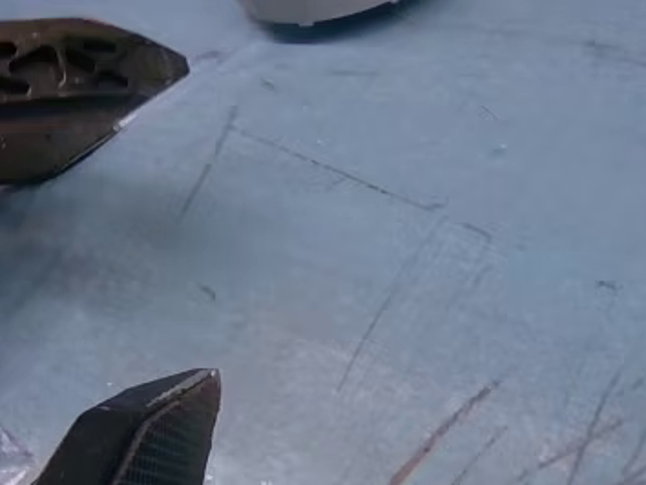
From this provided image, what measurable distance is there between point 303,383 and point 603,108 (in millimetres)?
122

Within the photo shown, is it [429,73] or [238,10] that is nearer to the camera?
[429,73]

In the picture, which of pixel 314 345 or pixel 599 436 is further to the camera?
pixel 314 345

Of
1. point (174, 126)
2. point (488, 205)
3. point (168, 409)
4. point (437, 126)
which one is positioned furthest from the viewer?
point (174, 126)

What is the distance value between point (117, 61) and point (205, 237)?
0.054 m

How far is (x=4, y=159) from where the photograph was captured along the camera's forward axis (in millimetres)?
258

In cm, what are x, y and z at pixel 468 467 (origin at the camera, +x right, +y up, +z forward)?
(3.0, -4.6, 14.1)

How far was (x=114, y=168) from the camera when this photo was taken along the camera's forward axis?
0.854 ft

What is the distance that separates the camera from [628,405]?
0.140 m

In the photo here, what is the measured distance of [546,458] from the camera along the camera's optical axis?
0.451 ft

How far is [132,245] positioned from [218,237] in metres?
0.028

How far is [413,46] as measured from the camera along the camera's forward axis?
26.5cm

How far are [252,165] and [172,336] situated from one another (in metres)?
0.071

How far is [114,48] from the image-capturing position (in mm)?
210

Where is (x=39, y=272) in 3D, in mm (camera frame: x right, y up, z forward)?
(-86, -10, 228)

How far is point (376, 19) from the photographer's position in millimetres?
286

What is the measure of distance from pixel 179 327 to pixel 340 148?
79 mm

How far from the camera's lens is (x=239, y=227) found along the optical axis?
219 millimetres

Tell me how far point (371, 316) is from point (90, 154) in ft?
0.473

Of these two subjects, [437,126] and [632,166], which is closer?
[632,166]

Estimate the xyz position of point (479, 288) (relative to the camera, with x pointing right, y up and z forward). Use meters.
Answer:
(0.038, -0.012, 0.174)

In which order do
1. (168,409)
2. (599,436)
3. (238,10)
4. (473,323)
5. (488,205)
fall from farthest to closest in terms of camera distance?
(238,10) → (488,205) → (473,323) → (599,436) → (168,409)

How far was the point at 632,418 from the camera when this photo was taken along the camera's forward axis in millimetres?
138
